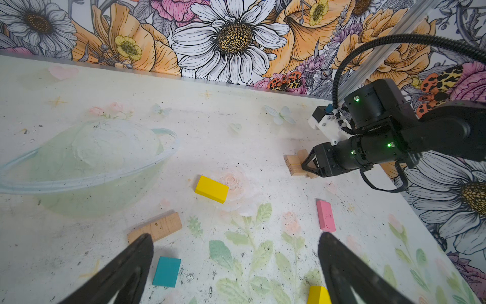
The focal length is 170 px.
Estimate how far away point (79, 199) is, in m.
0.270
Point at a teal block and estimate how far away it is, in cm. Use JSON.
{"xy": [167, 266], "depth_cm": 23.4}
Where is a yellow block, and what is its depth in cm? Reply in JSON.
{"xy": [210, 188], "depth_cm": 33.4}
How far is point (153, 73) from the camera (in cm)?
50.3
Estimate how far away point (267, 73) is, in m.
0.623
